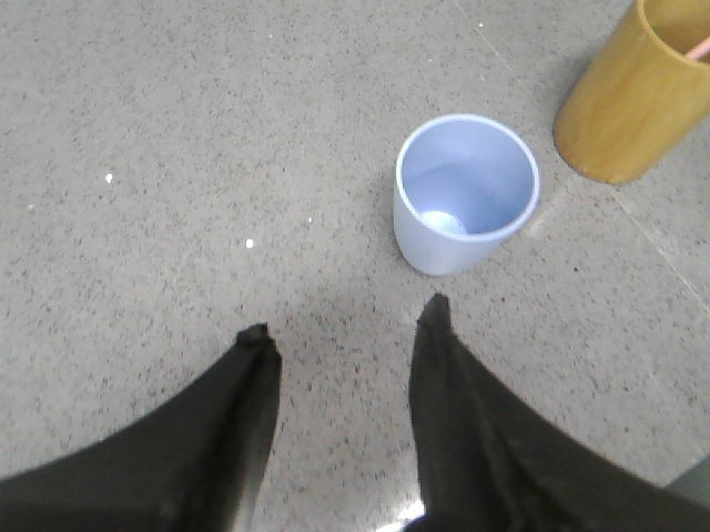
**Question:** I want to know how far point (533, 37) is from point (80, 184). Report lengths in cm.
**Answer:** Around 38.4 centimetres.

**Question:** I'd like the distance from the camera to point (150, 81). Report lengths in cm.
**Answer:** Around 44.2 centimetres.

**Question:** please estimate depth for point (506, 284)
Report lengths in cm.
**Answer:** Around 38.5 centimetres.

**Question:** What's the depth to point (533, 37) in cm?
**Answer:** Around 46.7 centimetres.

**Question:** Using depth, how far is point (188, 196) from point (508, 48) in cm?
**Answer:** Around 29.1 centimetres.

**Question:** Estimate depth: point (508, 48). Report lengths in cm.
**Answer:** Around 46.2 centimetres.

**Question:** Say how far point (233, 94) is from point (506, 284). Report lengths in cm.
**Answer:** Around 25.9 centimetres.

